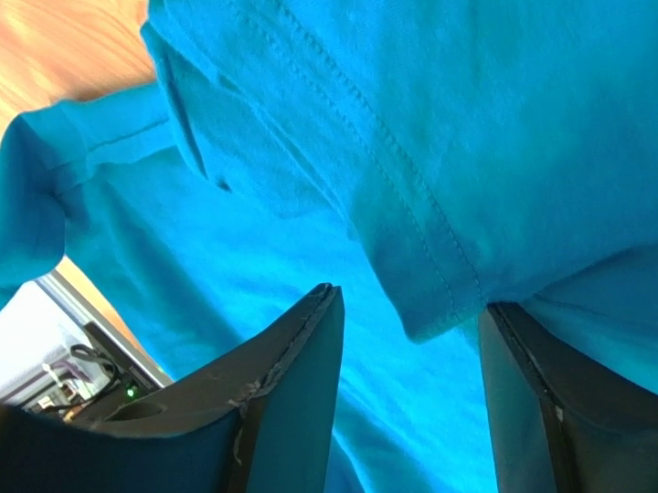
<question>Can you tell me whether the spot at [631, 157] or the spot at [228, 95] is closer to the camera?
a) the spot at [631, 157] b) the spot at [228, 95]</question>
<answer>a</answer>
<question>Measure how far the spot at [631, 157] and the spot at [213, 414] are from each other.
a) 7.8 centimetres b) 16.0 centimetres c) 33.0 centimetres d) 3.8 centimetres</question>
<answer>a</answer>
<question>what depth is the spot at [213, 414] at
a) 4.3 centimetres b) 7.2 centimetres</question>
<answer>b</answer>
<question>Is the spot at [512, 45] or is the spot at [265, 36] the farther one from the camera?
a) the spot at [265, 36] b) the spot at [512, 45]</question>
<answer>a</answer>
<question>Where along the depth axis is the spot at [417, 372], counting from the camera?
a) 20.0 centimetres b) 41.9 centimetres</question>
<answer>a</answer>
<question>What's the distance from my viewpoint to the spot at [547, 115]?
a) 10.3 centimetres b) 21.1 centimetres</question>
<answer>a</answer>
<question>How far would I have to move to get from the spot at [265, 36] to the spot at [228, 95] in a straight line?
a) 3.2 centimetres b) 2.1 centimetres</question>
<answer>a</answer>
